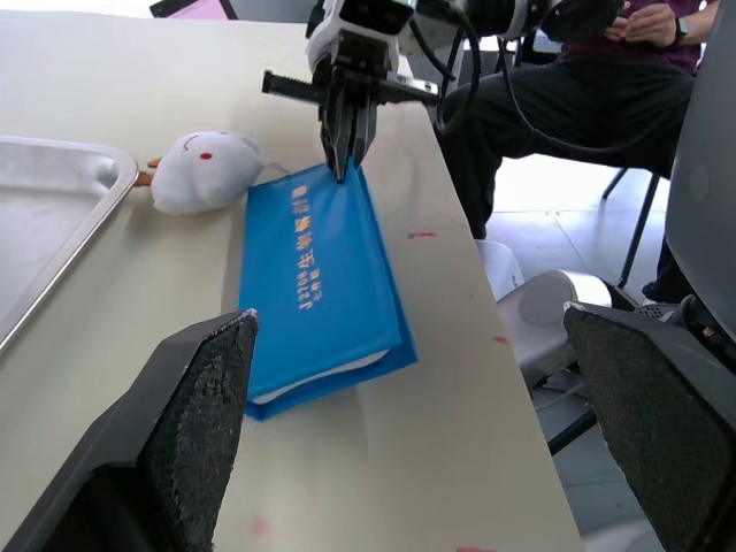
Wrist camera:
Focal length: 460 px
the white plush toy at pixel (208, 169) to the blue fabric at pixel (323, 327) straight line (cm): 15.6
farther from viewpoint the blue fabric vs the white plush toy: white plush toy
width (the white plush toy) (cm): 7.3
